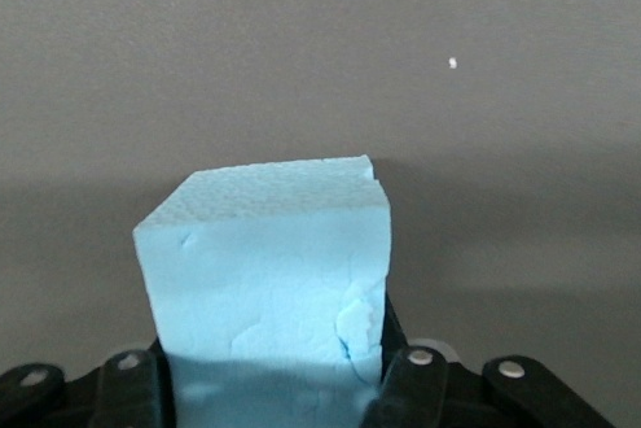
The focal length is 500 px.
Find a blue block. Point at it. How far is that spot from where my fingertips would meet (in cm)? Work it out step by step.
Where the fingertips would meet: at (289, 337), depth ~ 16.4 cm
Blue block: at (263, 258), depth ~ 11.4 cm
Ahead = object depth - fingertip depth = 11.4 - 16.4 = -5.0 cm
Right of the fingertips ~ -0.3 cm
Down from the fingertips ~ -3.7 cm
Total distance = sqrt(ahead**2 + right**2 + down**2) = sqrt((-5.0)**2 + (-0.3)**2 + (-3.7)**2) = 6.2 cm
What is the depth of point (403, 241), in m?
0.184
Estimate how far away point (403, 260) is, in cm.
18.5
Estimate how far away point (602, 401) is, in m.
0.192
